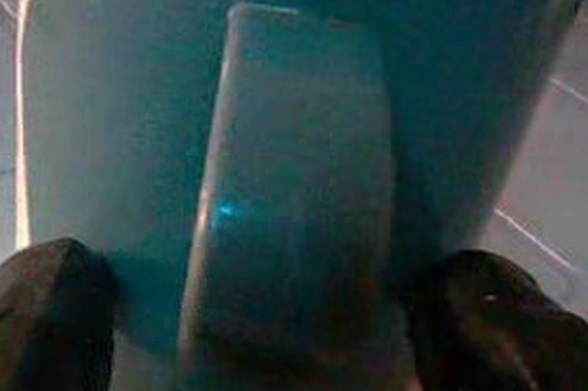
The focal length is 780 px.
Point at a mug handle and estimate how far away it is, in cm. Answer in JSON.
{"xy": [290, 252], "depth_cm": 6.6}
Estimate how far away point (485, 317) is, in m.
0.079
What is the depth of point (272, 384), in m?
0.071
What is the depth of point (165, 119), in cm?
8.4
